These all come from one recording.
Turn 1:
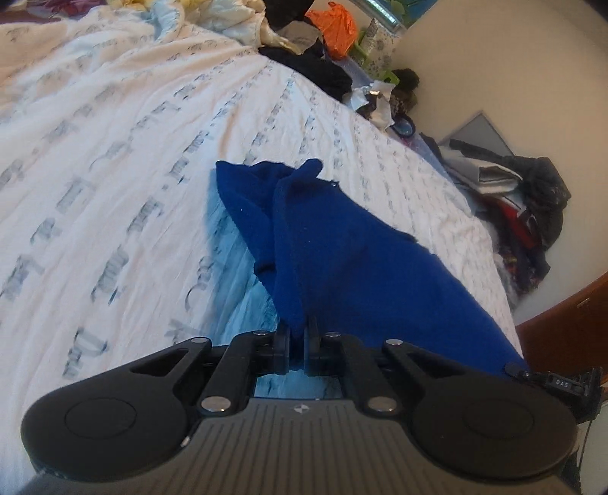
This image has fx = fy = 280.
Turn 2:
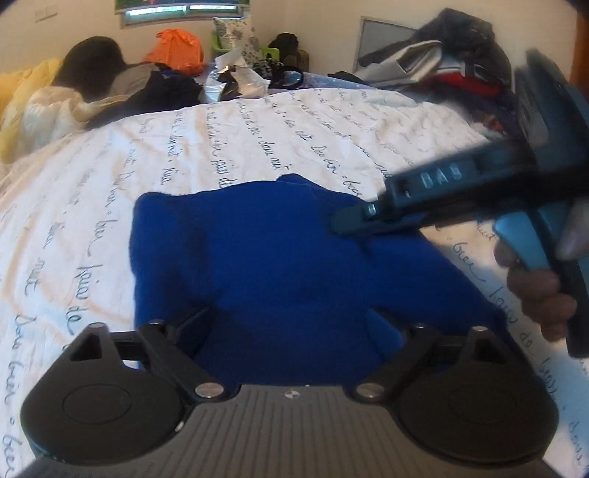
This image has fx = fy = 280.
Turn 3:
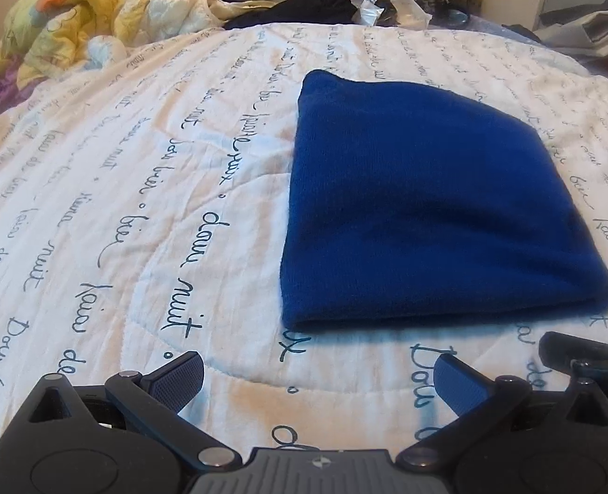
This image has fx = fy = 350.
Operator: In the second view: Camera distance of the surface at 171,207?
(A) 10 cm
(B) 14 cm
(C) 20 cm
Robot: (C) 20 cm
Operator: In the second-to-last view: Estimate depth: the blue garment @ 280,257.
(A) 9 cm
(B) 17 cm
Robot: (B) 17 cm
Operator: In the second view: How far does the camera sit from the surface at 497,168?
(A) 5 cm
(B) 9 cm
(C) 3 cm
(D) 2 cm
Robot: (B) 9 cm
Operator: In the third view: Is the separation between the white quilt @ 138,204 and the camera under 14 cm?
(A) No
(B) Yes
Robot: (A) No
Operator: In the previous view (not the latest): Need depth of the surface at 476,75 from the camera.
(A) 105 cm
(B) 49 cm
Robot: (A) 105 cm
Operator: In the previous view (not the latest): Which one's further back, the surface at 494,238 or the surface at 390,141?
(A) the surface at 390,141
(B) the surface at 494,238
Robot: (A) the surface at 390,141
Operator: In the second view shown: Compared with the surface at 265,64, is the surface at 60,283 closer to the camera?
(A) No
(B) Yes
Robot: (B) Yes
